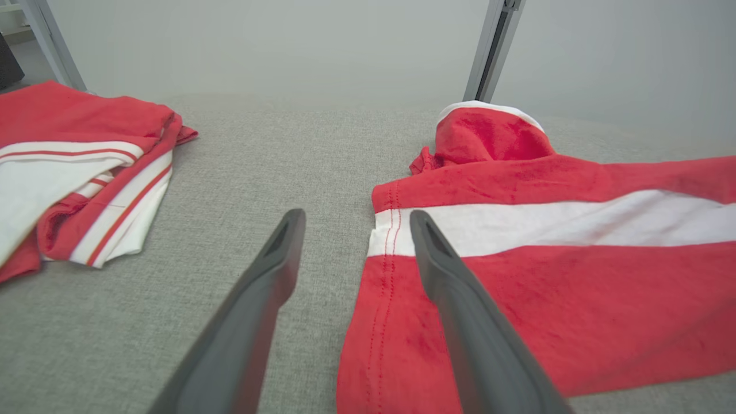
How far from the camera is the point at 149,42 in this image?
627 millimetres

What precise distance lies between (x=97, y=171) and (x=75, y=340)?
4.38 inches

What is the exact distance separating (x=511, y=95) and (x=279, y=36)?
1.823ft

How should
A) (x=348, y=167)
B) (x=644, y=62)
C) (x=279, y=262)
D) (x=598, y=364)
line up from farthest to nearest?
(x=644, y=62)
(x=348, y=167)
(x=598, y=364)
(x=279, y=262)

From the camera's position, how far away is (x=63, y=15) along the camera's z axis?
0.59 metres

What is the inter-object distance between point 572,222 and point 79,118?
0.36m

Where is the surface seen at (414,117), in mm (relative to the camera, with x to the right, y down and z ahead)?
(57, -100, 340)

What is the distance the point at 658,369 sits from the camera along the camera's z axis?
127 millimetres

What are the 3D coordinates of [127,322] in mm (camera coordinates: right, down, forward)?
(-127, 65, 144)

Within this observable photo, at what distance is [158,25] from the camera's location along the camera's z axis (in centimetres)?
60.5

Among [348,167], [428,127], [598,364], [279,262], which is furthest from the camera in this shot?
[428,127]

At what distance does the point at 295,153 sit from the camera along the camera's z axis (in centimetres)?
26.4

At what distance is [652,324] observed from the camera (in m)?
0.12

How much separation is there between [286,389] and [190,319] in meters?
0.06

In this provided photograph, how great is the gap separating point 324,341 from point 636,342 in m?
0.15

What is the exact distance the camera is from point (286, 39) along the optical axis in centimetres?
61.8

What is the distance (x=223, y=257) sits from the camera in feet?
0.57

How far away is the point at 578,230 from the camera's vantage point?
0.503 feet

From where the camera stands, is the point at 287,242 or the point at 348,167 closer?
the point at 287,242

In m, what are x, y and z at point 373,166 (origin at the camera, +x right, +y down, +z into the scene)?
(0.006, -0.030, 0.251)

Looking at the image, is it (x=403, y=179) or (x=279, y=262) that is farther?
(x=403, y=179)

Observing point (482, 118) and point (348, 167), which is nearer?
point (482, 118)

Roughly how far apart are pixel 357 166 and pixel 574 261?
0.17 m
